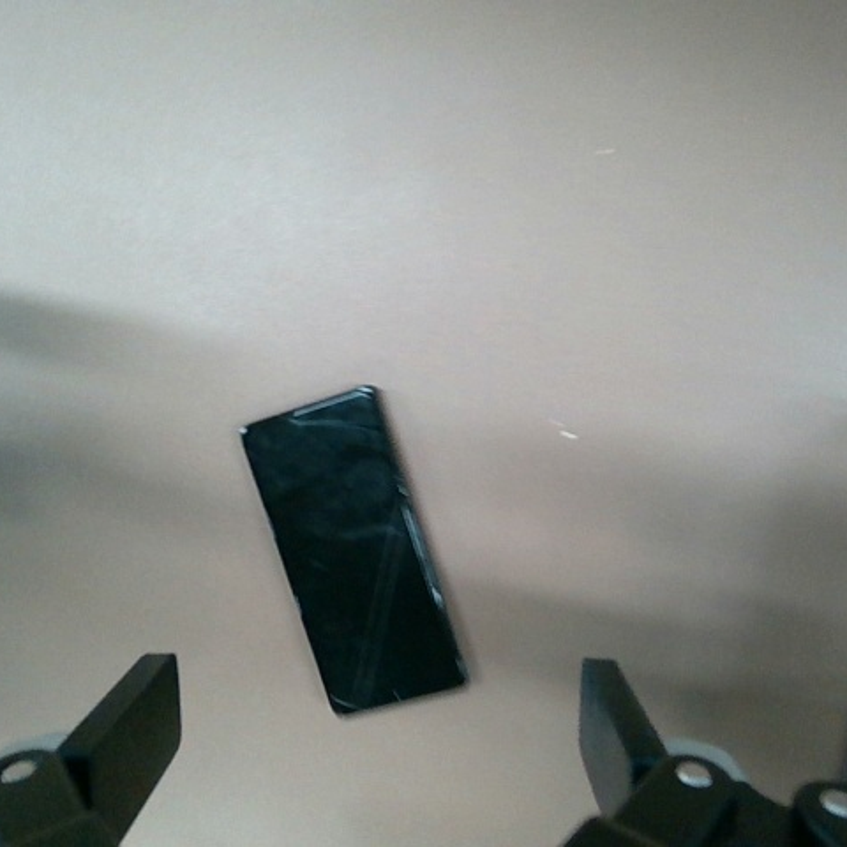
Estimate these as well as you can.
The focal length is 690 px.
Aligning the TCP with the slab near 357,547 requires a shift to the left.
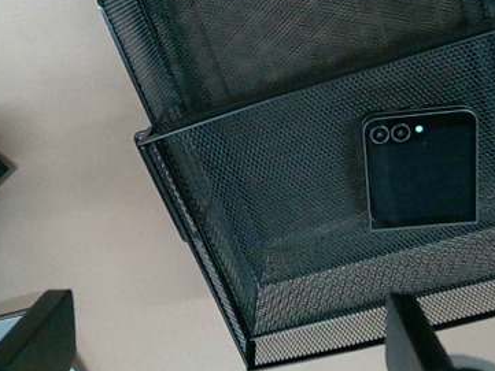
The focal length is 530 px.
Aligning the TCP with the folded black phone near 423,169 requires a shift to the right.
